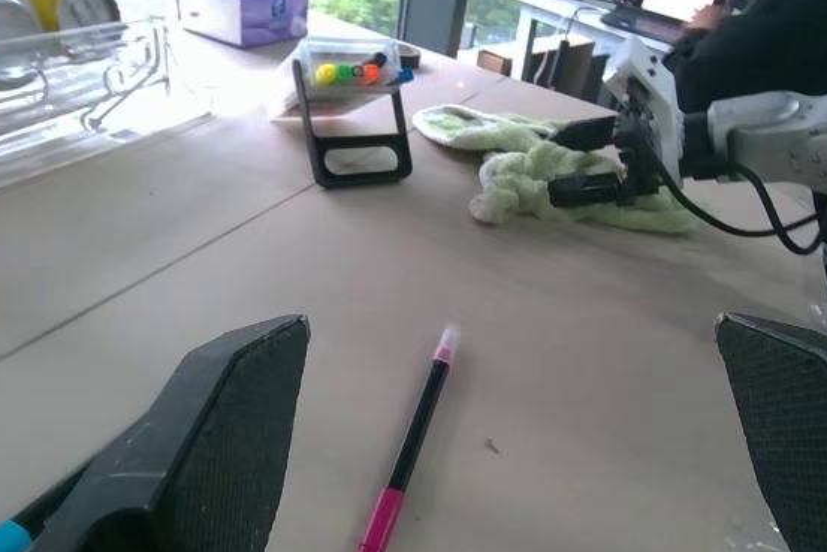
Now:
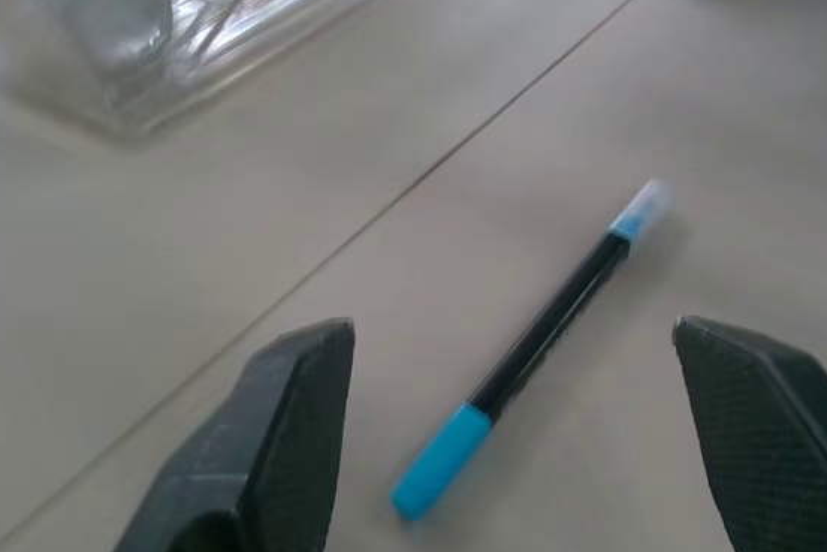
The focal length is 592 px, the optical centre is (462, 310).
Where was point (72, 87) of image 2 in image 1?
out of view
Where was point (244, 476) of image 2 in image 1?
on the gripper
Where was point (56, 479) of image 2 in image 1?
out of view
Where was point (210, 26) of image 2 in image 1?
out of view
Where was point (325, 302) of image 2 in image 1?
out of view
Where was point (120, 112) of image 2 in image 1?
out of view
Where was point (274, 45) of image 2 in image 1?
out of view
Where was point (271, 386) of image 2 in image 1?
on the gripper
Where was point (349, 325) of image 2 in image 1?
on the gripper
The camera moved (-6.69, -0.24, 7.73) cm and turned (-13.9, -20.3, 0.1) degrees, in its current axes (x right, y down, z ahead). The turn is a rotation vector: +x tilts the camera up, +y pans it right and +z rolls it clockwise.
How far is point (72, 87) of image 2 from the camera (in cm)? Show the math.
Match in image 1: out of view, so can't triangulate
Depth: about 28.5 cm
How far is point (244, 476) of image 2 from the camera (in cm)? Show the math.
Match in image 1: it moves with the camera, so can't triangulate
Depth: about 6.0 cm
